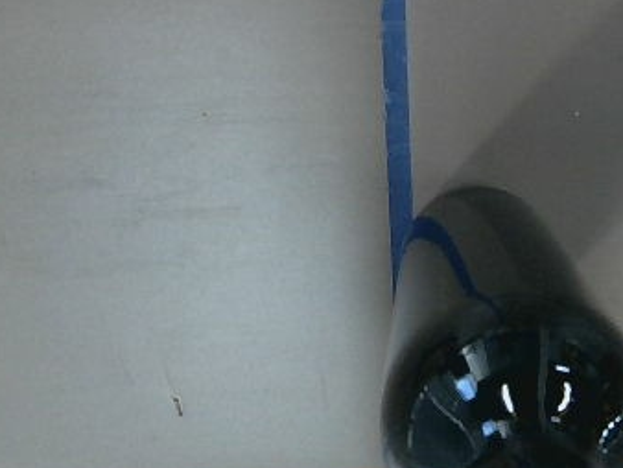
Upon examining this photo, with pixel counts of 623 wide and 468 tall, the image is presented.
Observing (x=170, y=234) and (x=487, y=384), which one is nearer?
(x=487, y=384)

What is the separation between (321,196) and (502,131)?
0.080 meters

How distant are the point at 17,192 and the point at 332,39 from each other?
0.147m

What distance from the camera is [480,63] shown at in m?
0.339

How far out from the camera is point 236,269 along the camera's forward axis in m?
0.373

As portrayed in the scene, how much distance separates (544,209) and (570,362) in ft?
0.521

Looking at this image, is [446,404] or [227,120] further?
[227,120]

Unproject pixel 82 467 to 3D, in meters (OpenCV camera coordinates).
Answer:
(-0.103, 0.106, 0.406)

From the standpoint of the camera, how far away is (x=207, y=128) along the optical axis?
35.8cm

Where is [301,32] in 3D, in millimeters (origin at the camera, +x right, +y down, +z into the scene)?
(-4, -81, 344)

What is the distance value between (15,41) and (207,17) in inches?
3.05

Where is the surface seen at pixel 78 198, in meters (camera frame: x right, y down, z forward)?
(-0.096, -0.015, 0.373)

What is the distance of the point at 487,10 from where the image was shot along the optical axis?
0.333 metres

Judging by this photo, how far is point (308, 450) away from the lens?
0.392 m

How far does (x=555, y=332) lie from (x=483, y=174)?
0.502 feet

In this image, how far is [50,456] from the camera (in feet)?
1.333

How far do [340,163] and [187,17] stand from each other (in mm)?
83

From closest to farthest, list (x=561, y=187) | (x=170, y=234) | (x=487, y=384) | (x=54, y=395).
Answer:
(x=487, y=384)
(x=561, y=187)
(x=170, y=234)
(x=54, y=395)

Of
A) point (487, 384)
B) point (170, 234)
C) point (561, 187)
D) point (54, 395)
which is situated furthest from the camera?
point (54, 395)

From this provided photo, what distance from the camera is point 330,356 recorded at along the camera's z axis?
379 mm

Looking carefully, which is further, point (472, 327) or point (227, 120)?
point (227, 120)

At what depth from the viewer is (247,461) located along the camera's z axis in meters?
0.397

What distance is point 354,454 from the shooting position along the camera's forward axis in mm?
390
